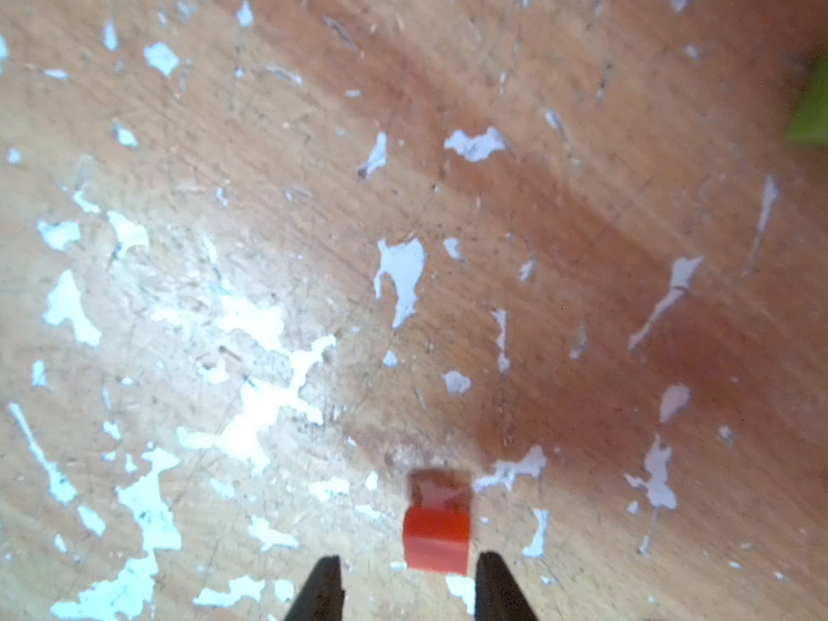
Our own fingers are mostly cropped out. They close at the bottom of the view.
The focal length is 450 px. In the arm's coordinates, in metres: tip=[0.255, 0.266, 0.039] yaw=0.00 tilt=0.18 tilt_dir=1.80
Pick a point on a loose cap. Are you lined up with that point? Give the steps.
Loose cap: pixel (435, 530)
Where the gripper would land: (416, 526)
Gap right in the picture ≈ 0.004 m
Gap up in the picture ≈ -0.001 m
Picture right, in the arm's axes = (cos(yaw), sin(yaw)) = (cos(0.00), sin(0.00)) = (1.000, 0.000)
Picture up, in the arm's axes = (-sin(yaw), cos(yaw)) = (0.000, 1.000)
Move = gap right * picture right + gap up * picture up = 0.004 * (1.000, 0.000) + (-0.001) * (0.000, 1.000) = (0.004, -0.001) m
Goal = tip + move = (0.255, 0.266) + (0.004, -0.001) = (0.259, 0.265) m
Distance to move = sqrt(0.004^2 + (-0.001)^2) = 0.004 m
Lined up (within 0.02 m)? 0.004 < 0.02, so yes
